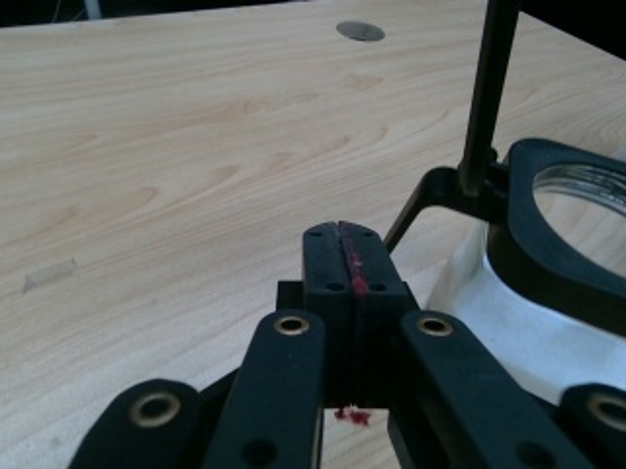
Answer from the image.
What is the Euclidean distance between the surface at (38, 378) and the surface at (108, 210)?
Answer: Straight line: 9.2 cm.
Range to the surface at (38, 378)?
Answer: The depth is 15.7 cm.
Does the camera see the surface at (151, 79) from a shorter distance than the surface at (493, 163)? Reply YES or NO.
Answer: NO
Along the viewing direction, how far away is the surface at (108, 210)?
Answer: It's roughly 21.9 cm from the lens.
